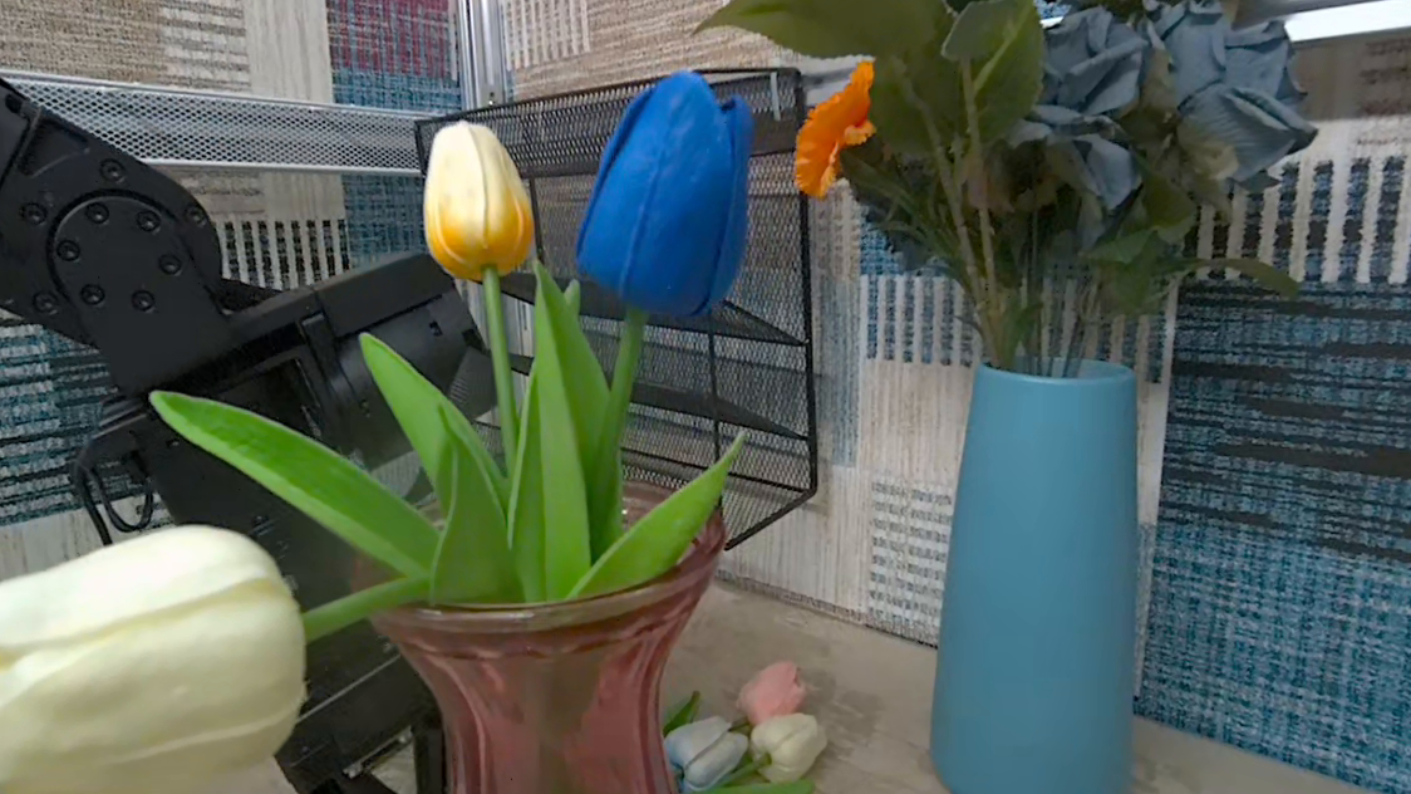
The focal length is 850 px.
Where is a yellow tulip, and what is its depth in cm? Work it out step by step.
Pixel: (475, 196)
Edge pixels: (479, 125), (479, 278)
Size in the image = 278 - 125 = 153 px
Real size ≈ 4.7 cm
Distance from the camera = focal length * real size / size in the image = 850 * 4.7 / 153 = 26.1 cm
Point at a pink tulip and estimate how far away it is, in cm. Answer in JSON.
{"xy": [776, 694], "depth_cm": 50.5}
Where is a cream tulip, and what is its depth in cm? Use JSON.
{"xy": [123, 667], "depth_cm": 12.3}
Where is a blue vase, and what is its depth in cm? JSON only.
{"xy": [1043, 532], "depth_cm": 39.9}
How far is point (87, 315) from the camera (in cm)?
25.9
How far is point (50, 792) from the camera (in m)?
0.124
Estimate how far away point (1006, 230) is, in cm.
42.3
